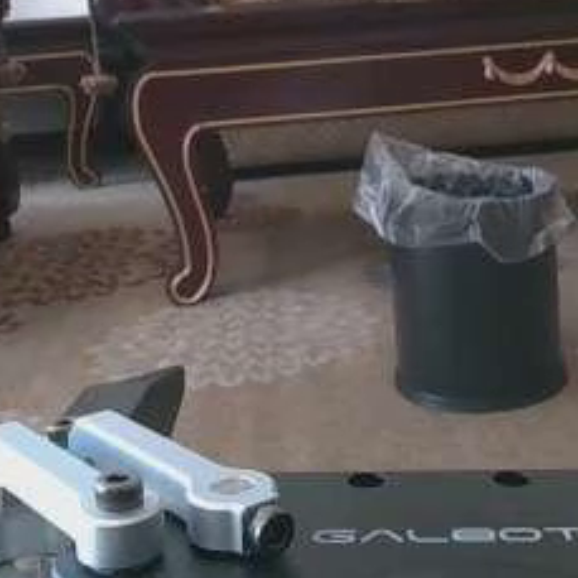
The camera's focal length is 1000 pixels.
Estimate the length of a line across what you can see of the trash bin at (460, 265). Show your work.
Real span ≈ 33.6 cm
Edge pixels: (454, 410), (465, 160)
Span in the image = √((465 − 454)² + (410 − 160)²) = 250 px
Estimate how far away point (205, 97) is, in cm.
170.5
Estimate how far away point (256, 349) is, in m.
1.497
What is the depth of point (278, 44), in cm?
170.0
